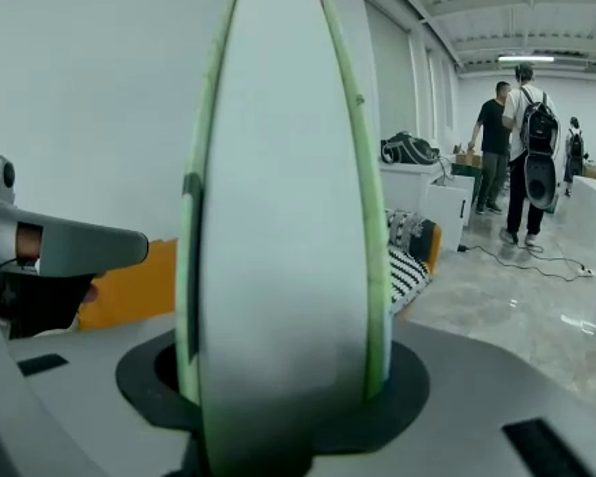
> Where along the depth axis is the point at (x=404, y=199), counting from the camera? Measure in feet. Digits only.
4.9
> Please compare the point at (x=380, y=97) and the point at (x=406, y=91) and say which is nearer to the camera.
point at (x=380, y=97)
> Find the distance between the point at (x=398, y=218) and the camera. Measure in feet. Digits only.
3.7
